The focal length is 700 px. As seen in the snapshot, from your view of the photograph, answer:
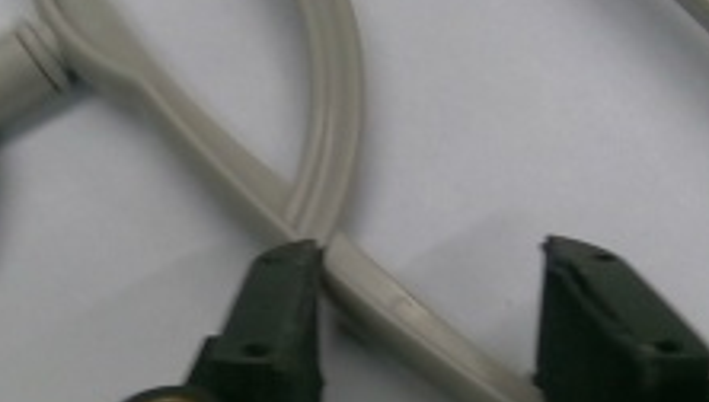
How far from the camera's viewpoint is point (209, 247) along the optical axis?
0.390 feet

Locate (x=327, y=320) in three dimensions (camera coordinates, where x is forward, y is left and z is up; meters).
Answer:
(0.100, 0.004, -0.018)

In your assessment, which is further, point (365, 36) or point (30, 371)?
point (365, 36)

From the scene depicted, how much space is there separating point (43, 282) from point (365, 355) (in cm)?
5.6

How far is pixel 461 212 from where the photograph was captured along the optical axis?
122 mm

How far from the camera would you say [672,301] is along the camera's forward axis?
0.378 feet

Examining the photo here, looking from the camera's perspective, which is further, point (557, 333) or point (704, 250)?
point (704, 250)

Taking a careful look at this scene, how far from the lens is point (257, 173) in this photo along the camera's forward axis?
0.114 meters

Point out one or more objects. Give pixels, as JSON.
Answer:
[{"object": "hanger", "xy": [400, 314]}]

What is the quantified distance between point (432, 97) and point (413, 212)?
0.024 metres

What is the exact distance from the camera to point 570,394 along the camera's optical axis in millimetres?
83

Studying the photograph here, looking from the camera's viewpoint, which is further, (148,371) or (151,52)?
(151,52)

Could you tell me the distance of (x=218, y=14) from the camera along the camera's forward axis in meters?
0.139

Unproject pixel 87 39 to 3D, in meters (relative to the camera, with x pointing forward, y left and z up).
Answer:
(0.131, 0.049, 0.030)

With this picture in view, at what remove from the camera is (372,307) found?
9.7 cm

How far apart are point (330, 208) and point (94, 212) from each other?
0.046 m

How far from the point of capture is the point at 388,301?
0.097 m

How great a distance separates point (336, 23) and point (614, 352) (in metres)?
0.083
